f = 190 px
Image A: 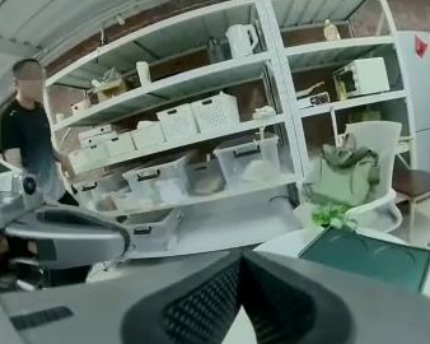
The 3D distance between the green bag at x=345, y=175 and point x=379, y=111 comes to 37.2 in.
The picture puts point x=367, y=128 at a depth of 34.4 in.
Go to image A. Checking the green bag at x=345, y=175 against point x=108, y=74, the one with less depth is the green bag at x=345, y=175.
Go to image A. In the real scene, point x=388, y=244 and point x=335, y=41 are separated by 52.0 in, point to point.
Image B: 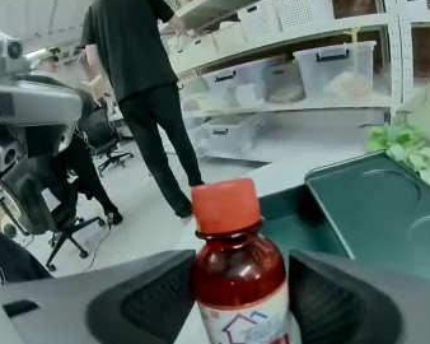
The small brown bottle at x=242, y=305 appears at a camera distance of 3.4 in.
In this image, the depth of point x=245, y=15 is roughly 38.6 in.
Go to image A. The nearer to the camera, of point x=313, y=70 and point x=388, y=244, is point x=388, y=244.
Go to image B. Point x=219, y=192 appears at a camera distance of 3.7 in.
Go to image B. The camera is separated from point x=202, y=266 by 3.9 in.
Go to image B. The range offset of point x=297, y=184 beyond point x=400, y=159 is 6.4 in.
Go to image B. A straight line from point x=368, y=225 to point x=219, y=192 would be 6.9 in long.
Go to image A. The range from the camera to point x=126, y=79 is 54.6 in.
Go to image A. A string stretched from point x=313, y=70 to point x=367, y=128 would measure 39.5 in.
